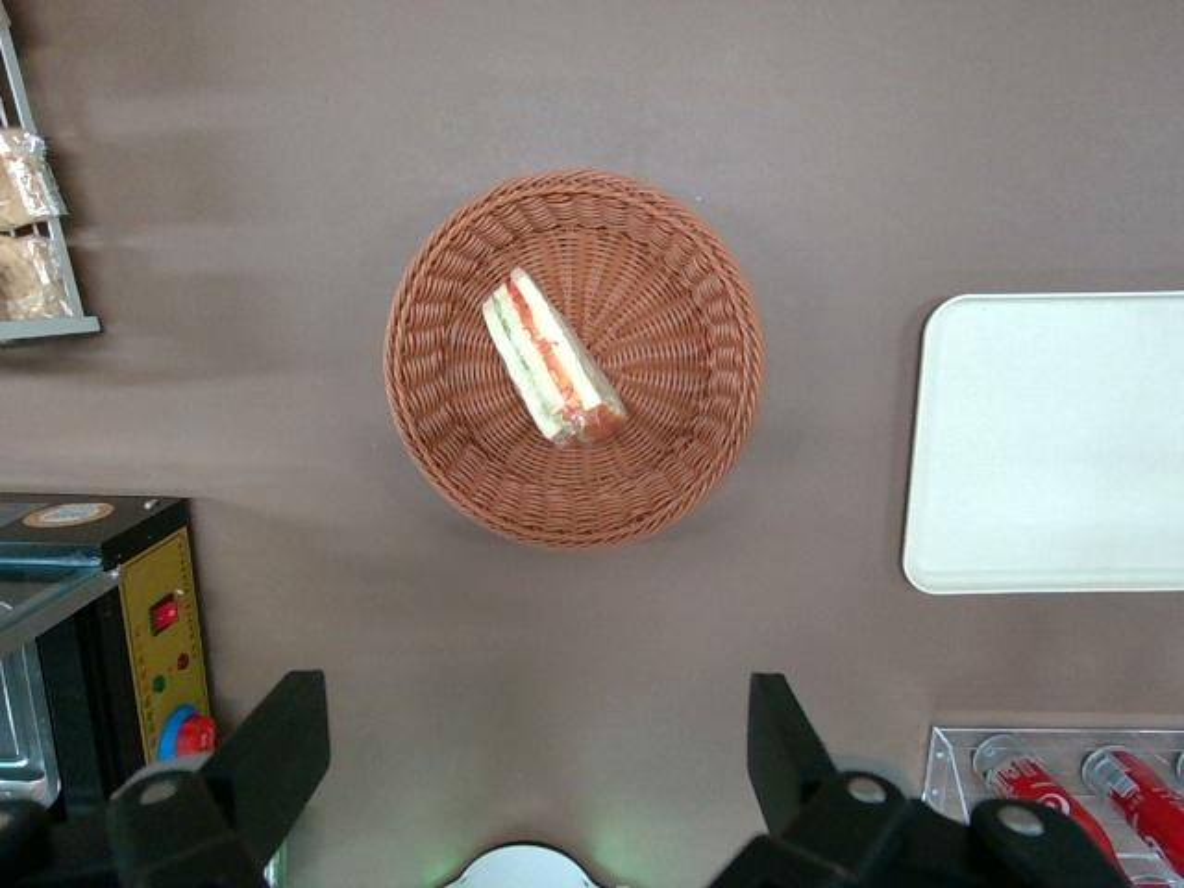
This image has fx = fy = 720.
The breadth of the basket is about 288 millimetres.
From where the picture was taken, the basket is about 576 millimetres away.
